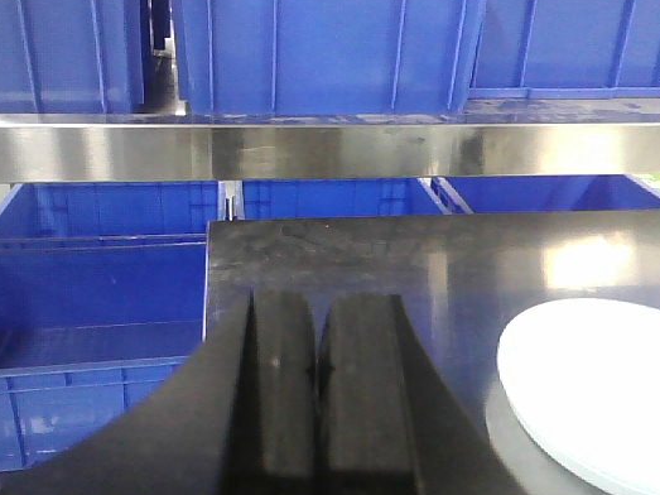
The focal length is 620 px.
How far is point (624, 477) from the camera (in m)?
0.348
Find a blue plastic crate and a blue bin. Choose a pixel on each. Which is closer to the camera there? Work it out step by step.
Blue plastic crate: at (288, 32), depth ≈ 63.9 cm
Blue bin: at (574, 28), depth ≈ 78.5 cm
Compare the depths: 63.9 < 78.5
Closer: blue plastic crate
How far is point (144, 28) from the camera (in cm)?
67.1
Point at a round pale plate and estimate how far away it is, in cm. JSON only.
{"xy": [611, 381], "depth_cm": 43.9}
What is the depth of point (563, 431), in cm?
38.6
